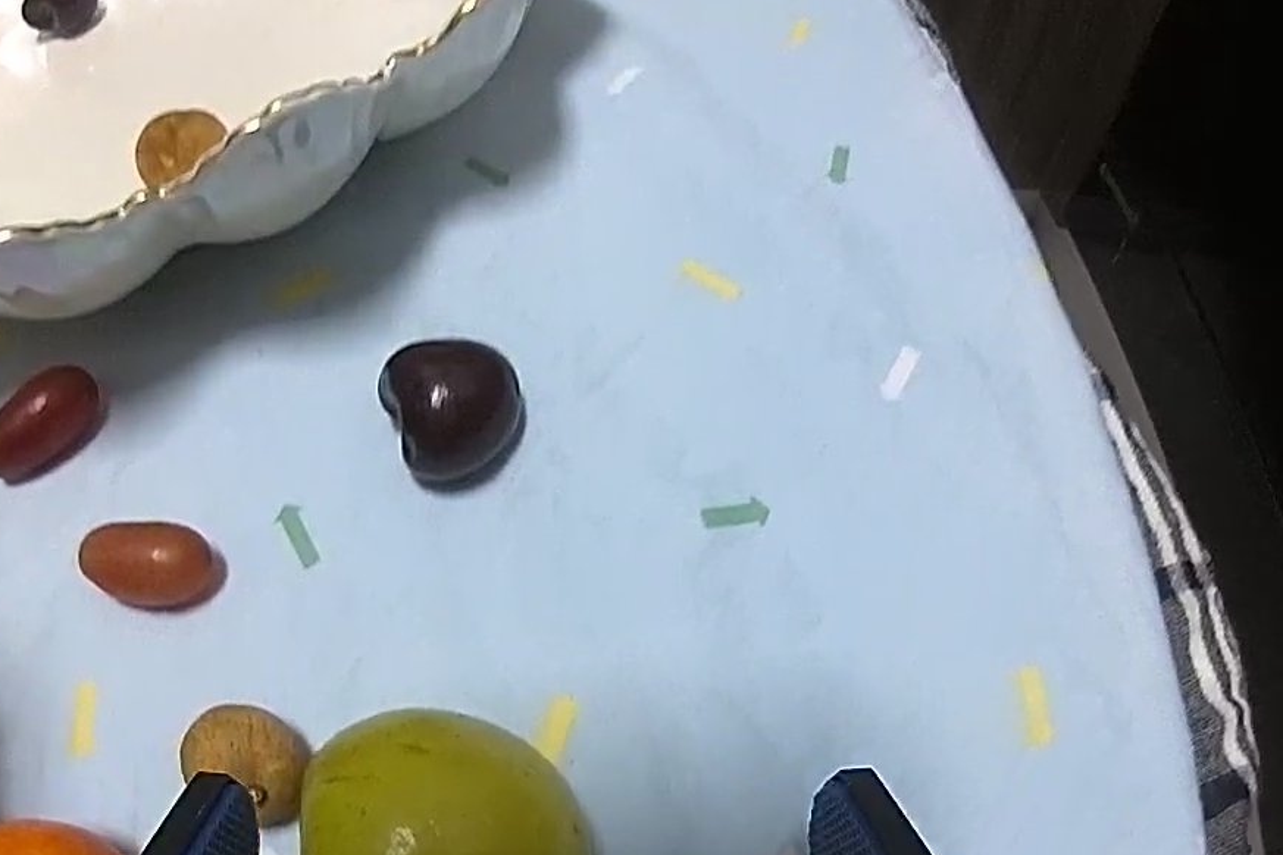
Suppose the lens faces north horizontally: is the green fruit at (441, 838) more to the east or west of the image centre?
west
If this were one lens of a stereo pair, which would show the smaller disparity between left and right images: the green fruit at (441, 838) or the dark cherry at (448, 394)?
the dark cherry
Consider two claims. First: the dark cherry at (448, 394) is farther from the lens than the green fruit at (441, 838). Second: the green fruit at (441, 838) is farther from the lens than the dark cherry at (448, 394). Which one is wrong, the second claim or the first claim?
the second claim
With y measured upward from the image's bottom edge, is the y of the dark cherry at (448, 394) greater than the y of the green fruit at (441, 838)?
yes
